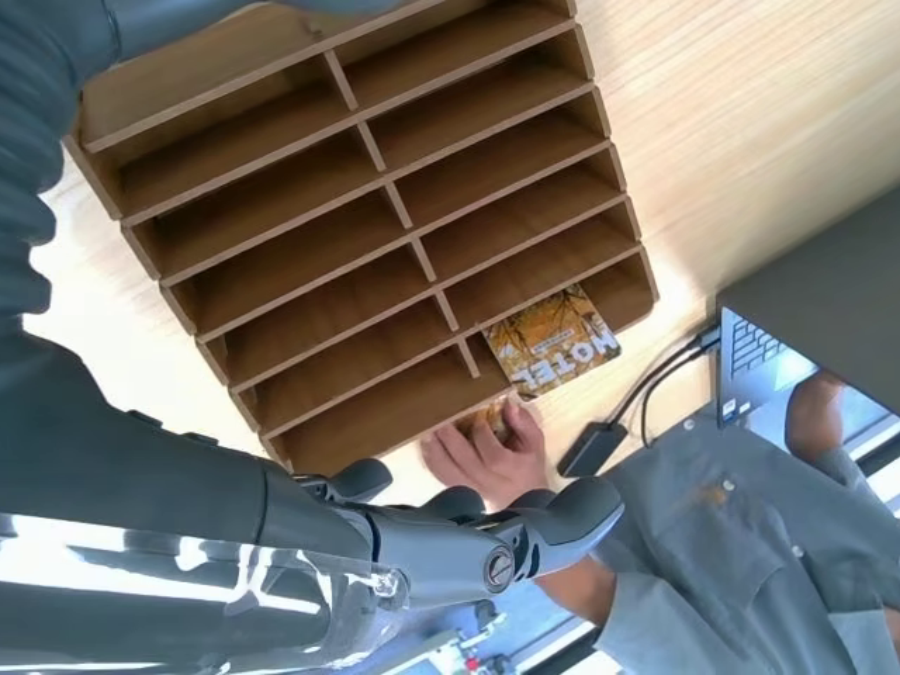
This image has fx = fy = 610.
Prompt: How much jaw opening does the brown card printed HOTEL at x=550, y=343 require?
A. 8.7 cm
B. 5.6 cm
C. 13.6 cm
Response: B

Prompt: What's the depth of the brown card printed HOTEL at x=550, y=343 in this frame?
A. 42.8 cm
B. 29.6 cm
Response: B

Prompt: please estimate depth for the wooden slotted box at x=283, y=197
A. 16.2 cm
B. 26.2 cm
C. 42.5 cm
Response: B

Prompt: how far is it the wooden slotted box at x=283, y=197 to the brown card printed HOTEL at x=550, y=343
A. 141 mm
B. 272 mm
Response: A

